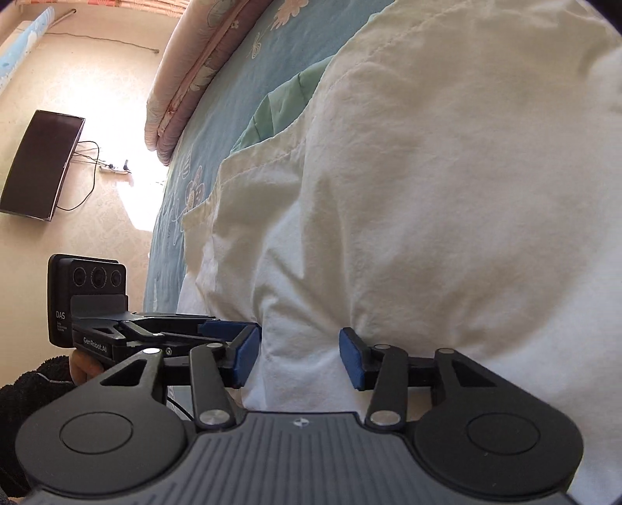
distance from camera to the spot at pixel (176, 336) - 0.175 meters.
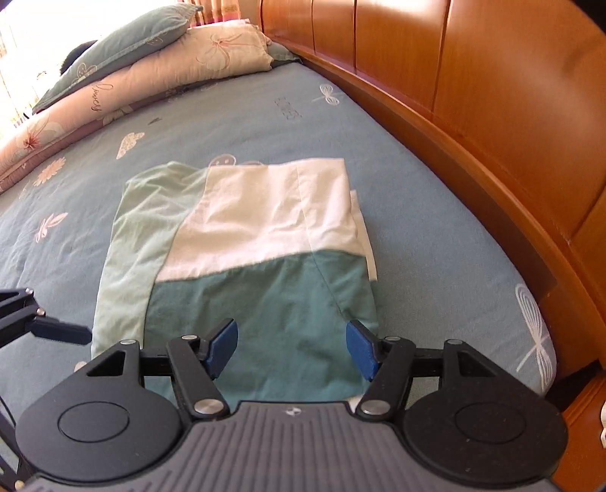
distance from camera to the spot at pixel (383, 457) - 0.041 meters.
